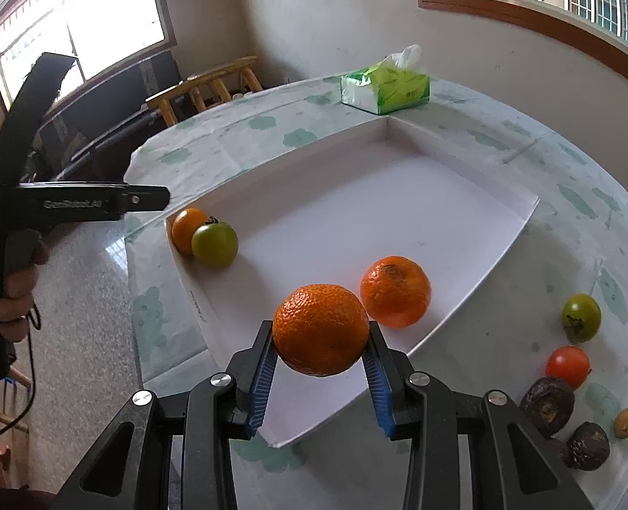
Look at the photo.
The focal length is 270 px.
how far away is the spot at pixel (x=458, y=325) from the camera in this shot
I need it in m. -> 0.157
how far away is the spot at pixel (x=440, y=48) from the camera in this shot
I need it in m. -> 0.635
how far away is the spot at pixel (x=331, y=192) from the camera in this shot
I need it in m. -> 0.250
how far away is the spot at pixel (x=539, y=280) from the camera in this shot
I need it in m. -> 0.164
